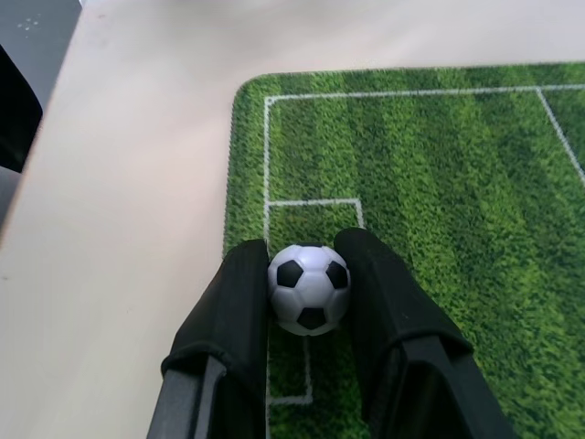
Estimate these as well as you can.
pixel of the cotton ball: No cotton ball in view
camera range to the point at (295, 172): 0.121 meters
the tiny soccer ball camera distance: 0.077 meters
